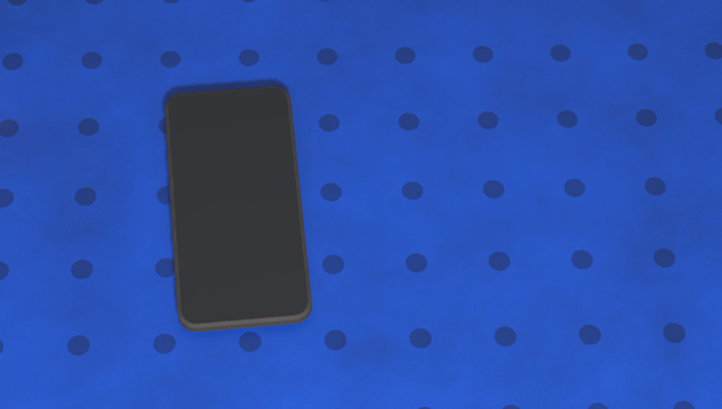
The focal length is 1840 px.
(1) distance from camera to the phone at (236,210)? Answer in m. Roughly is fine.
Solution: ~0.99 m.
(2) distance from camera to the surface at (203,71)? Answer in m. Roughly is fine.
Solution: ~1.04 m.
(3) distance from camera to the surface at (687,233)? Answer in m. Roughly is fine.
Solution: ~1.00 m.
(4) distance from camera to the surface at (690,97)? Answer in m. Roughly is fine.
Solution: ~1.04 m.
